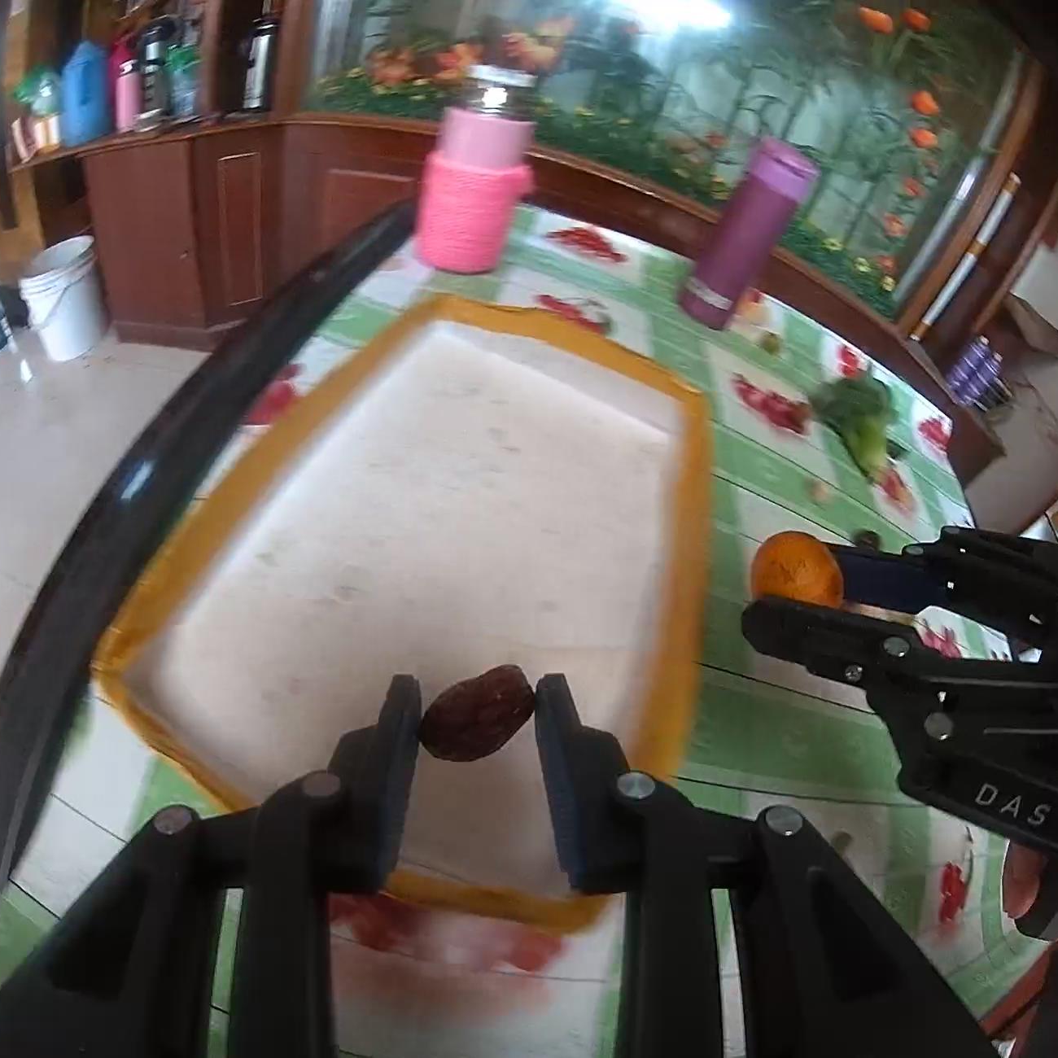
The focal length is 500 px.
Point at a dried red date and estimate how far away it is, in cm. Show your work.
Position in the image: (484, 710)
Edges: (459, 682), (495, 751)
Apparent size = sqrt((495 - 459)^2 + (751 - 682)^2) = 78 px
Real size: about 1.9 cm
Distance from the camera = focal length * real size / apparent size = 500 * 1.9 / 78 = 12.2 cm
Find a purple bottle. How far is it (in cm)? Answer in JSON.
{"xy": [742, 251], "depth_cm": 35.8}
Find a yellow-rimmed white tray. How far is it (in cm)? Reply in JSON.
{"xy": [489, 490], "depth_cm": 25.1}
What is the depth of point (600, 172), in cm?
87.2
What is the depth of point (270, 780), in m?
0.158
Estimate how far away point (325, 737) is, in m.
0.172
